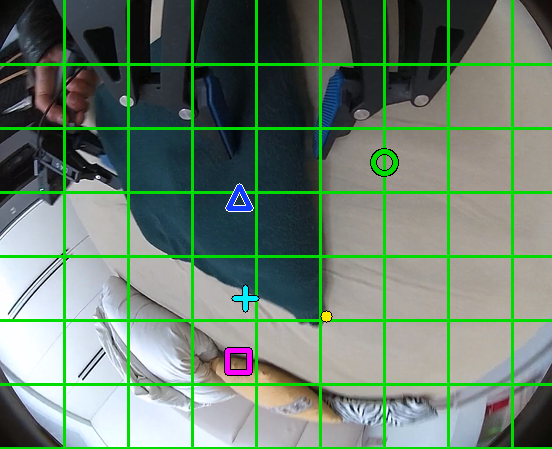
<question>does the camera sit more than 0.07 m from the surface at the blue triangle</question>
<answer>yes</answer>
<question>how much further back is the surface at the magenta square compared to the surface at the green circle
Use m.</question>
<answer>0.403</answer>
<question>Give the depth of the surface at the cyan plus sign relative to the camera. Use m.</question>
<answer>0.293</answer>
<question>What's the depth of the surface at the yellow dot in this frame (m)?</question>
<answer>0.231</answer>
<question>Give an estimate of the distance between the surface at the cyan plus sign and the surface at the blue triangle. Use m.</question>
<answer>0.203</answer>
